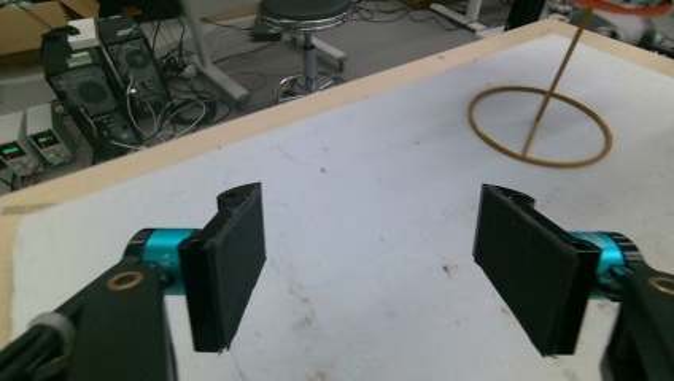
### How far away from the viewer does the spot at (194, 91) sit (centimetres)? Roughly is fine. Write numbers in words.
One hundred sixty-five centimetres.

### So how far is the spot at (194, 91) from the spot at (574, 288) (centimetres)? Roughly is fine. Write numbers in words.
One hundred eighty-one centimetres.

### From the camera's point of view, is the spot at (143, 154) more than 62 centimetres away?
No.

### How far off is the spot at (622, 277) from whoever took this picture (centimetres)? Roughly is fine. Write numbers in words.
Seven centimetres.

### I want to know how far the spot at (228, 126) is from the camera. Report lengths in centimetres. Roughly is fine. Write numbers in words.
Forty-five centimetres.

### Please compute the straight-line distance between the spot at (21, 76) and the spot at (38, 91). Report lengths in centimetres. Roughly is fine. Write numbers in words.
Twenty-two centimetres.

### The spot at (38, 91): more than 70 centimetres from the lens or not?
Yes.

